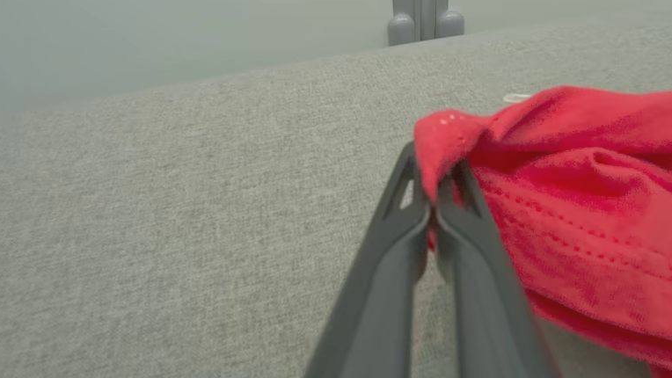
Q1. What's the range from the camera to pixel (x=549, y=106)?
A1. around 109 mm

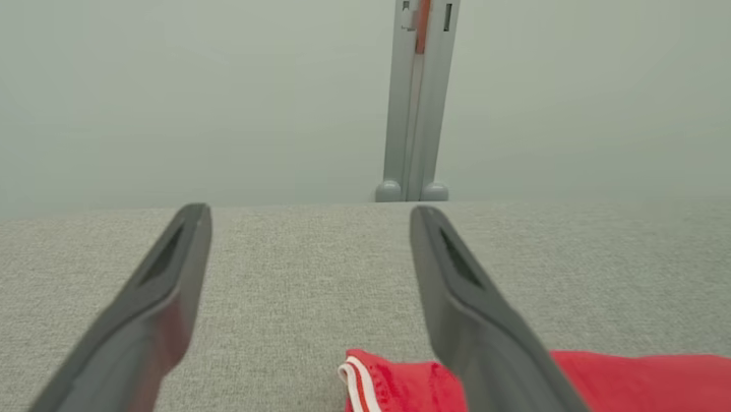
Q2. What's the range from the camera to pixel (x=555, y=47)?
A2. around 708 mm

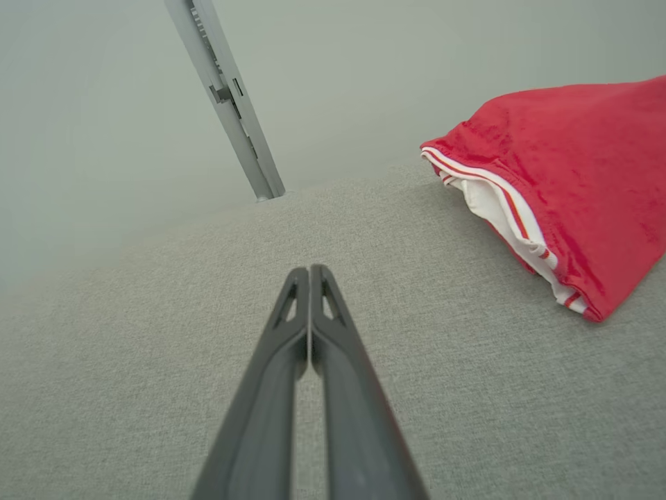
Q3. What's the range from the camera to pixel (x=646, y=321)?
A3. around 208 mm

